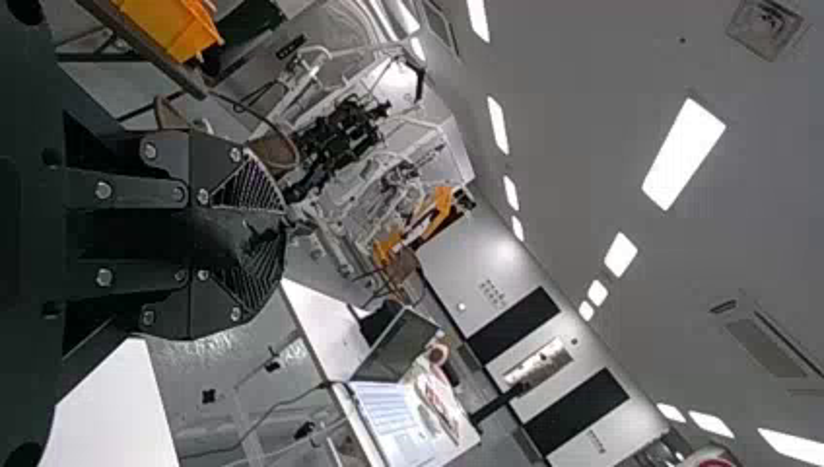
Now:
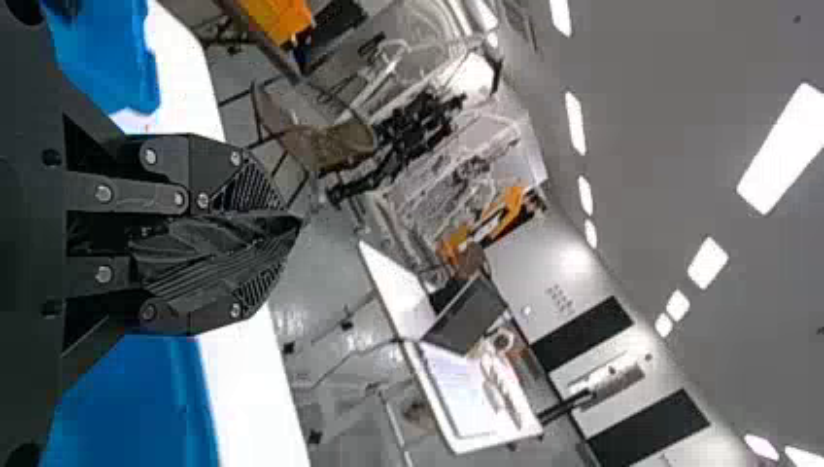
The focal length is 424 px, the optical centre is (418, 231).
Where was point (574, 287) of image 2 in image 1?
[504, 280]
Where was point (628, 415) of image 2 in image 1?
[559, 398]
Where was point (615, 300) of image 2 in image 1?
[542, 290]
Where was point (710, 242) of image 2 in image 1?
[621, 236]
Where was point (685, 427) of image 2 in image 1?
[608, 402]
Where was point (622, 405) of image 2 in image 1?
[554, 389]
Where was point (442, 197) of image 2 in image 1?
[372, 203]
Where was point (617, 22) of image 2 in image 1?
[531, 32]
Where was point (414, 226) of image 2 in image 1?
[346, 233]
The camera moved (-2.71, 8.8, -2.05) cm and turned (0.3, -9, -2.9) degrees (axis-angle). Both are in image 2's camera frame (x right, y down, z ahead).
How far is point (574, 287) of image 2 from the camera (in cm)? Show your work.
In image 1: (504, 280)
Lens distortion: small
Without the rotation = (504, 280) rotated by (-0.3, 9, 2.9) degrees = (573, 291)
Disparity in y = 291 - 287 = 4 px, too small to triangulate
Depth by eye ~ 823.2 cm
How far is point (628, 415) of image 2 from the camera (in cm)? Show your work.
In image 1: (559, 398)
Lens distortion: small
Without the rotation = (559, 398) rotated by (-0.3, 9, 2.9) degrees = (628, 421)
Disparity in y = 421 - 415 = 6 px, too small to triangulate
Depth by eye ~ 775.4 cm
